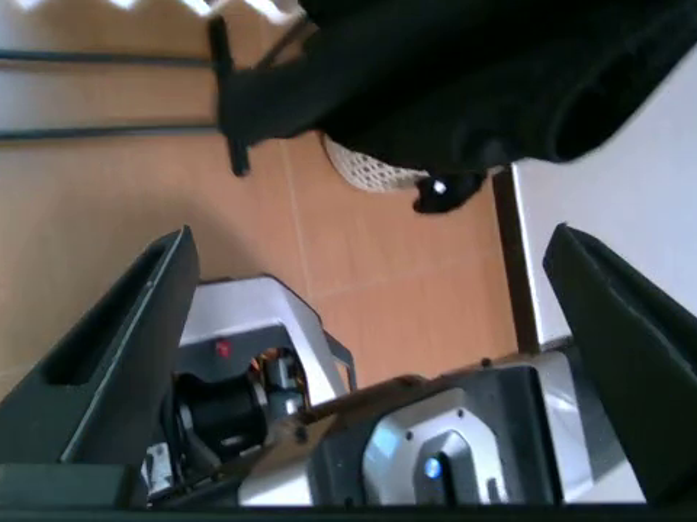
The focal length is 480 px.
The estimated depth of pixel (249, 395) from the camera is 1.04 metres.
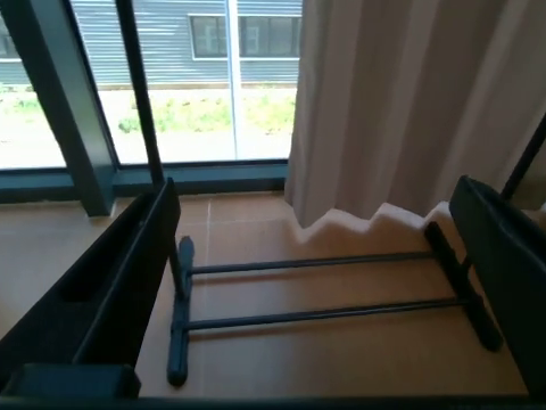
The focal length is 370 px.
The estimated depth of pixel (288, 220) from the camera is 1.23 metres.
